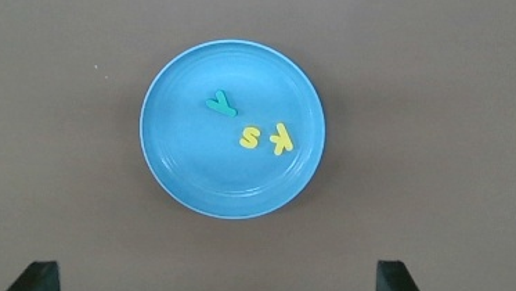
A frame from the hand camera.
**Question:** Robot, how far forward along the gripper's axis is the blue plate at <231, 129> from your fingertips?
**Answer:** ~42.6cm

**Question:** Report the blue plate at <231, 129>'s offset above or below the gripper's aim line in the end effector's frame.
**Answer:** down 4.1cm

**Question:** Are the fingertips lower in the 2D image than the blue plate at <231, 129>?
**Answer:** yes

